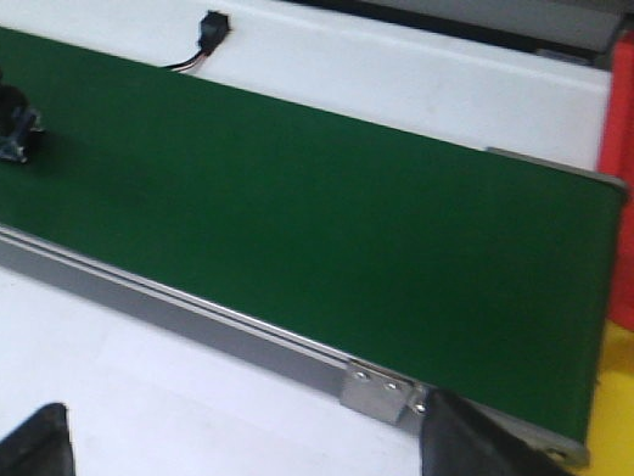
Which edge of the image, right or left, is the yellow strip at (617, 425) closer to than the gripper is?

Right

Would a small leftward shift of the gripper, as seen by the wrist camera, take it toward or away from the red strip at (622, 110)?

Away from

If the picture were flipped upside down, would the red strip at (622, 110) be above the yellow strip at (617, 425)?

No

